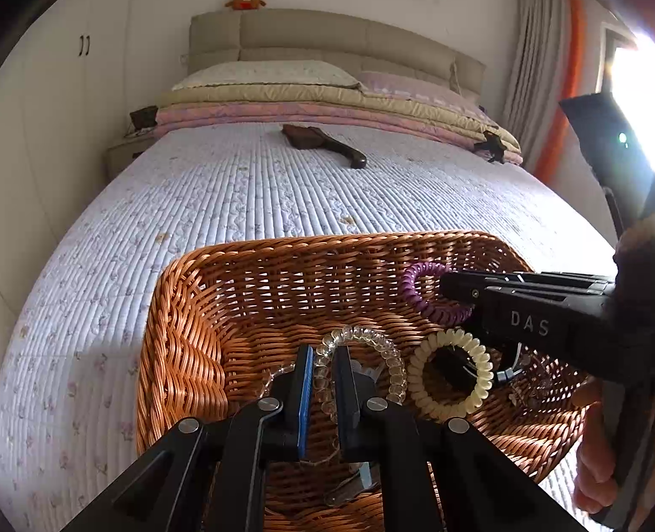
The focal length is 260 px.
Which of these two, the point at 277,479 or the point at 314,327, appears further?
the point at 314,327

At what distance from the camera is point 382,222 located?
1.074 feet

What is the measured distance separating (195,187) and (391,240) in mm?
322

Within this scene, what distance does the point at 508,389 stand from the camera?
0.150 meters

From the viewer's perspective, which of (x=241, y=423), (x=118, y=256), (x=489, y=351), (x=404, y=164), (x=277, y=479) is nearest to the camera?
(x=241, y=423)

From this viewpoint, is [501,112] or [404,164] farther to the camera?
[501,112]

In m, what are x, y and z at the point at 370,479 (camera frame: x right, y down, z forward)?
(0.022, 0.106, 0.098)

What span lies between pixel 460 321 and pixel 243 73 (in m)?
1.036

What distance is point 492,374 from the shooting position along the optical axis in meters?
0.121

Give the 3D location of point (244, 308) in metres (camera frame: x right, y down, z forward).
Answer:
(-0.057, 0.029, 0.172)

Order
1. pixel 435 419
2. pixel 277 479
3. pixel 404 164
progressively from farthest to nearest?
pixel 404 164 > pixel 435 419 > pixel 277 479

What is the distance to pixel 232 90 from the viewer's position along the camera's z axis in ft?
2.355

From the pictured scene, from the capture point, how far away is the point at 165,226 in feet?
0.901

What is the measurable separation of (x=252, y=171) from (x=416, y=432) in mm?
438

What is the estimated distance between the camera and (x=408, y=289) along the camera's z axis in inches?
6.23

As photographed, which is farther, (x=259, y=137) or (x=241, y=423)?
(x=259, y=137)

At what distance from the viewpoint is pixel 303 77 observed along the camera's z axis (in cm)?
78.7

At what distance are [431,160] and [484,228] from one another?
0.364m

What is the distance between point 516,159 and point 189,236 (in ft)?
4.985

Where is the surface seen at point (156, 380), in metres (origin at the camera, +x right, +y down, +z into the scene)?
(-0.072, 0.047, 0.086)

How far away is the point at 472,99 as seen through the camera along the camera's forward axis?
1353mm

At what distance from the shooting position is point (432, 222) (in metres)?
0.350

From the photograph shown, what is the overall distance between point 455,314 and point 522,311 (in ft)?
0.222
